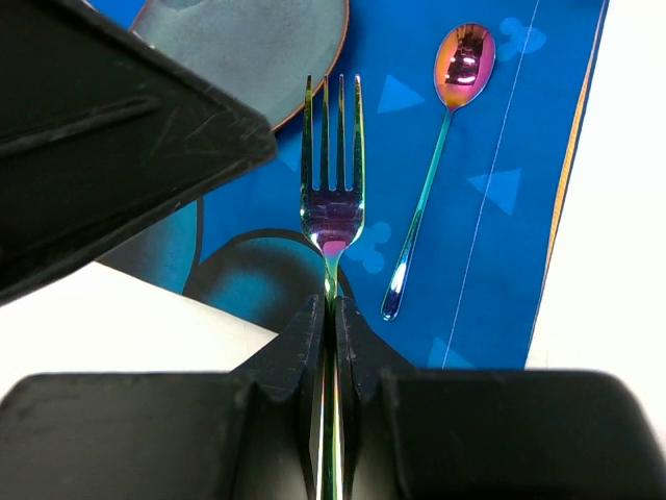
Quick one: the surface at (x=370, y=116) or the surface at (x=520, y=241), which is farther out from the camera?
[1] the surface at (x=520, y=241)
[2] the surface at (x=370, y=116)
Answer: 2
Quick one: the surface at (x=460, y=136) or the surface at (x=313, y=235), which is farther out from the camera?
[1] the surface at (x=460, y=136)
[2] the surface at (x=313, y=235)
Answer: 1
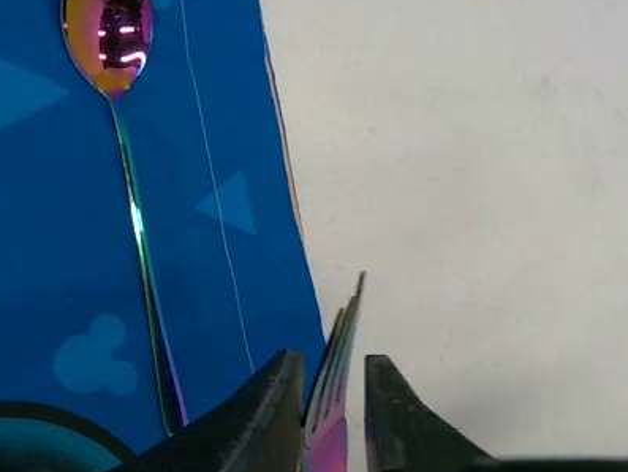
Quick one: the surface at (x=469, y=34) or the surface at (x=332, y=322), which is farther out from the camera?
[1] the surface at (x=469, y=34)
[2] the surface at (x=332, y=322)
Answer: 1
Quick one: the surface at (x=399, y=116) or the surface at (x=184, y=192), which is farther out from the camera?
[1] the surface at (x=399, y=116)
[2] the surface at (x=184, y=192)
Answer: 1
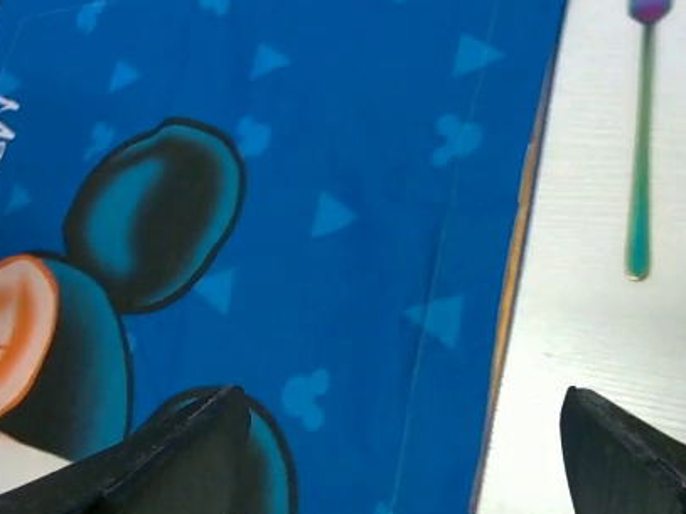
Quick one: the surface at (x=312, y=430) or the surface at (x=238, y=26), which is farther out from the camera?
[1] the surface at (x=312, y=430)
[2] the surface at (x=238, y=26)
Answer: 2
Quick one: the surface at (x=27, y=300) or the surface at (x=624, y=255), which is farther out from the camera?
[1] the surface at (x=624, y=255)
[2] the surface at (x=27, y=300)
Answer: 2
